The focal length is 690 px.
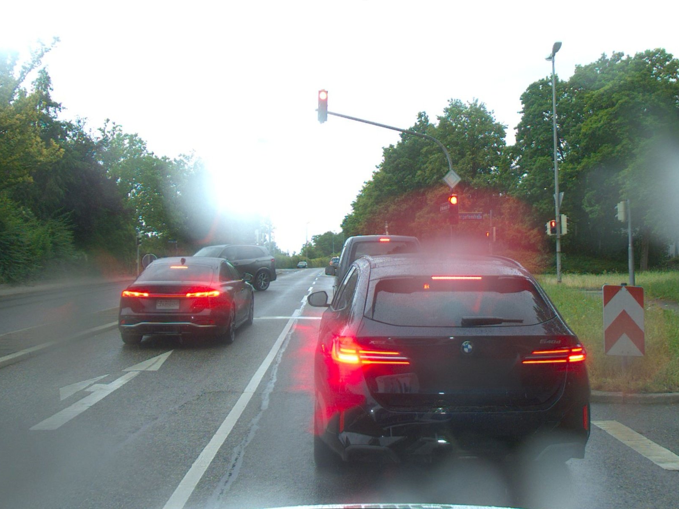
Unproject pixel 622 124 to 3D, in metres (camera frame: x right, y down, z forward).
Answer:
(17.39, -7.59, 41.51)

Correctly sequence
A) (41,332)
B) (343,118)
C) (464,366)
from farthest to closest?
(343,118) → (41,332) → (464,366)

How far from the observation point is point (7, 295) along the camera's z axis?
86.0 ft

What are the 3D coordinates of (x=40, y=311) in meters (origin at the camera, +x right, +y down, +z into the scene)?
(-8.12, 1.48, 18.96)

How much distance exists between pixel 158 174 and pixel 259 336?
64675mm

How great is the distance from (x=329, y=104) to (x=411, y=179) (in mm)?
45994

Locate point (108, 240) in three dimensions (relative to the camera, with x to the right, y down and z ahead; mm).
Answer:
(-14747, -876, 44379)

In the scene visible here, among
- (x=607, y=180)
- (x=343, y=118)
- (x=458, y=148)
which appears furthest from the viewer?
(x=458, y=148)

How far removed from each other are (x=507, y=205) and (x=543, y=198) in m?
5.02

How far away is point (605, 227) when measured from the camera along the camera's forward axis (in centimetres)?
4767

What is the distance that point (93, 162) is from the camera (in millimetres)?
42794

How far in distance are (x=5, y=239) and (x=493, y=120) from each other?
4184 centimetres

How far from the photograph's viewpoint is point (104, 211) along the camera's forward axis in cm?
4368

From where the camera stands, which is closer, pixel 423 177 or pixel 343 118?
pixel 343 118

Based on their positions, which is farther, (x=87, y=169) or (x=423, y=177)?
(x=423, y=177)

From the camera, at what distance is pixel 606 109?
45.1m

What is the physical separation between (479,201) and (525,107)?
9.04 meters

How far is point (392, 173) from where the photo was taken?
68.0 m

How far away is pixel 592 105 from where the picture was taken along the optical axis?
45086 mm

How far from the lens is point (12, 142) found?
27.7 meters

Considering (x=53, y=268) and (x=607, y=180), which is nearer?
(x=53, y=268)

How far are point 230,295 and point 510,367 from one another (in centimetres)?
774

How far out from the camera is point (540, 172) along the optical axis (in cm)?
4764
